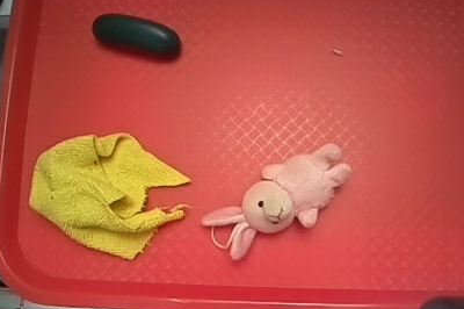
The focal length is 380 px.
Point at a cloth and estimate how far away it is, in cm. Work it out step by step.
Location: (95, 192)
Opposite edges: (50, 149), (157, 228)
Apparent size = √((157 − 50)² + (228 − 149)²) = 133 px
Real size ≈ 10.5 cm
Depth = focal length × real size ÷ apparent size = 380 × 10.5 ÷ 133 = 30.0 cm
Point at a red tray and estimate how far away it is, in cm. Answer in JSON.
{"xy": [281, 285], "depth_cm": 28.8}
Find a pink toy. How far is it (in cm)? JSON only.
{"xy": [281, 196], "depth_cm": 27.6}
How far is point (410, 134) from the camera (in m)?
0.297
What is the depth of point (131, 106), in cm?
30.3
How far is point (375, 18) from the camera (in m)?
0.306
